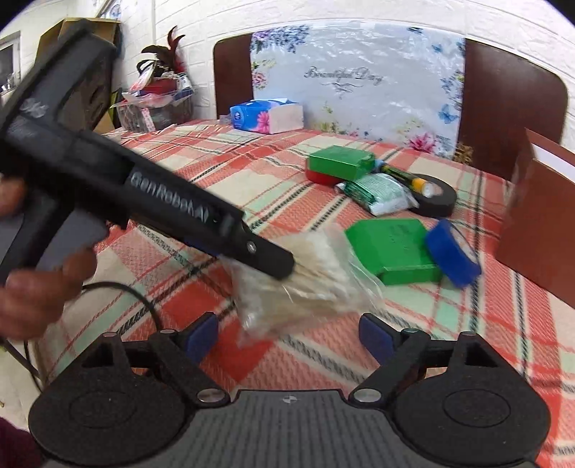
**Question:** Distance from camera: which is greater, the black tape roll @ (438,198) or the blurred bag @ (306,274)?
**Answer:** black tape roll

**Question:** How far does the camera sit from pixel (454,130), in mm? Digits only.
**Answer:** 381

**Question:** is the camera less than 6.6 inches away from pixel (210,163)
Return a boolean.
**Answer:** False

